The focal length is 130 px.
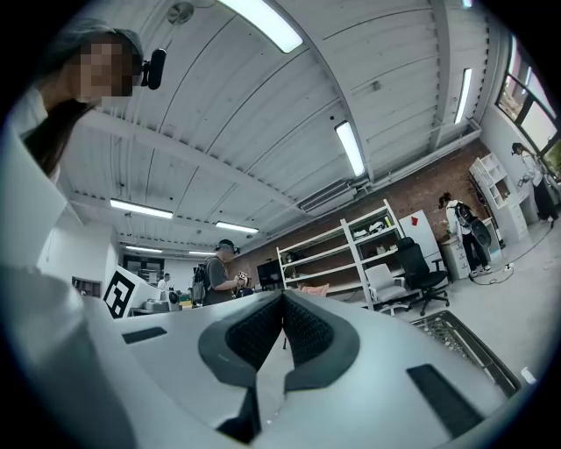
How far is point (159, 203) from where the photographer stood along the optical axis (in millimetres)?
2266

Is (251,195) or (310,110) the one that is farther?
(251,195)

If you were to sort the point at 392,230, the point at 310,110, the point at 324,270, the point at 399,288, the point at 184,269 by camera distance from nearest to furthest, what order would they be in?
the point at 310,110 < the point at 399,288 < the point at 392,230 < the point at 324,270 < the point at 184,269

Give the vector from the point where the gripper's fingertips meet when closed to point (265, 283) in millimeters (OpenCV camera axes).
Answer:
(-594, 1946, 4149)

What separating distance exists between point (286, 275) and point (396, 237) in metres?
3.071

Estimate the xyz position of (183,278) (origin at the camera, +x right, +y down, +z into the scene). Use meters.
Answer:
(-3.916, 2.114, 4.296)

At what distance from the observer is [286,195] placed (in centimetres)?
309.5

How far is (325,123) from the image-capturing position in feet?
5.286

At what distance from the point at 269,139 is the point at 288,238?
321.8 cm

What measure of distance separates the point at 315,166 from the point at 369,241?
217.9 cm

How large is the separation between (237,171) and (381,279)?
3.219 metres

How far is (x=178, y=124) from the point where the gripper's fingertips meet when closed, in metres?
2.144

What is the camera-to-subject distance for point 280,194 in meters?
2.932

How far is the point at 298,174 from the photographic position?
8.266 feet

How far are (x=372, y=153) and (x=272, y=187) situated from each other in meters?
2.284

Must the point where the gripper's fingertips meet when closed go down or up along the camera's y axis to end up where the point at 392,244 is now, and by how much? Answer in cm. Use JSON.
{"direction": "down", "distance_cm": 38.9}

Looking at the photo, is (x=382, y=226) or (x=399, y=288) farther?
(x=382, y=226)

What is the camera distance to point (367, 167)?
2384 mm

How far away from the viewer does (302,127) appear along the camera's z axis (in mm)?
1645

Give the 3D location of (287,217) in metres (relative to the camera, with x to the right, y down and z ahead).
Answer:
(0.127, -0.237, 3.945)

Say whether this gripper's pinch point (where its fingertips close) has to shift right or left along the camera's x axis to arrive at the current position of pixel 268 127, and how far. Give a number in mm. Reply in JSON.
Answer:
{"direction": "left", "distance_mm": 187}

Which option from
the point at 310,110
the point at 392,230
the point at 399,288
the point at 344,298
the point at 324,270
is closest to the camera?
the point at 310,110

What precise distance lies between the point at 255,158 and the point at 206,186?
109.1 cm

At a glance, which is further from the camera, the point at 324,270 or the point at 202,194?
the point at 324,270

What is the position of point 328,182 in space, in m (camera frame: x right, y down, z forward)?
(1.065, -0.988, 2.932)

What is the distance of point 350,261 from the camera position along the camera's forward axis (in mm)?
3064

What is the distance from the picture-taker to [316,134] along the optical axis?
1.777 meters
